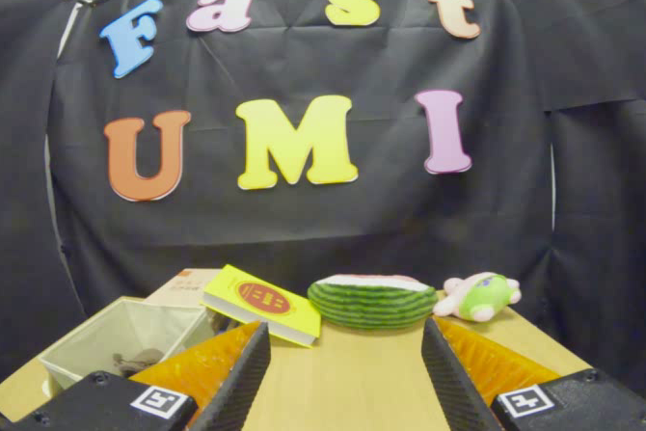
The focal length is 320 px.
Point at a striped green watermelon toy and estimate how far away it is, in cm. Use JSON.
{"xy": [372, 299], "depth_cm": 64.7}
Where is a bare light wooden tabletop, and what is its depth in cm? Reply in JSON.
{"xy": [345, 427], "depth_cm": 36.8}
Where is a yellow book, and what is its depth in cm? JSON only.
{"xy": [260, 304], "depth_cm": 64.5}
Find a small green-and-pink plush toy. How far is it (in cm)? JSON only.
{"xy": [482, 296], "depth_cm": 63.3}
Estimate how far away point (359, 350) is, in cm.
59.6
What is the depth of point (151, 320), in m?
0.464
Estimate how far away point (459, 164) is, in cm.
99.0
